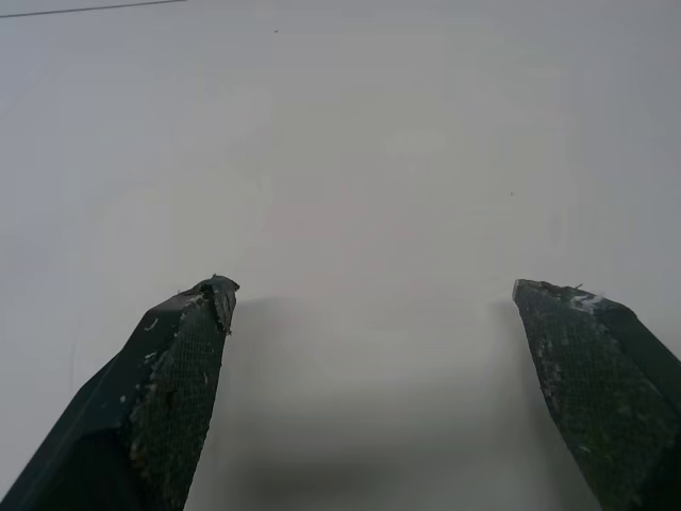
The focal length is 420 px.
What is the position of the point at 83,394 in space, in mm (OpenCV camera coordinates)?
(-38, 21, 62)

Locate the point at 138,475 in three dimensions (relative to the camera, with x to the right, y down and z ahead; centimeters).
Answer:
(-2.8, 3.1, 5.9)

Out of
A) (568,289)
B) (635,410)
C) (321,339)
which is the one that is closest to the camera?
(635,410)

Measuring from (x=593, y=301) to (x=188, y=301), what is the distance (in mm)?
76

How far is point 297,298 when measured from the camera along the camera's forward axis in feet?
0.38

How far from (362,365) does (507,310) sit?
0.136 ft

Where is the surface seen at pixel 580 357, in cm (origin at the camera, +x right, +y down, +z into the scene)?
(4.3, 1.8, 7.4)

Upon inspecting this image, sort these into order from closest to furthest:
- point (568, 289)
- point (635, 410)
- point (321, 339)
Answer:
point (635, 410), point (568, 289), point (321, 339)

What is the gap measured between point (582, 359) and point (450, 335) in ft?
0.12

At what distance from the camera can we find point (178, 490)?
68 mm

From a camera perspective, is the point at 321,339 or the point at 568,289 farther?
the point at 321,339

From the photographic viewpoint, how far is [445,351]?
105 millimetres

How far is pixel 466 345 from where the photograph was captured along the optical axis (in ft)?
0.35

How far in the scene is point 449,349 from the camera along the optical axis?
0.346 feet

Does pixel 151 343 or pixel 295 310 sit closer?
pixel 151 343

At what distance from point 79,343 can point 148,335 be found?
0.06 m

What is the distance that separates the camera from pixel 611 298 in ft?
0.36

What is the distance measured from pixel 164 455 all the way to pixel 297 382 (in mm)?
38

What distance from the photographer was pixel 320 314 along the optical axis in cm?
11.2

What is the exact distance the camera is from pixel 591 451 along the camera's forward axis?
0.231 feet

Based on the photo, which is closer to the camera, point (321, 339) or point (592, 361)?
point (592, 361)

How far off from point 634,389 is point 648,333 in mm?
10

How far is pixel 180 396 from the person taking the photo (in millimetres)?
70
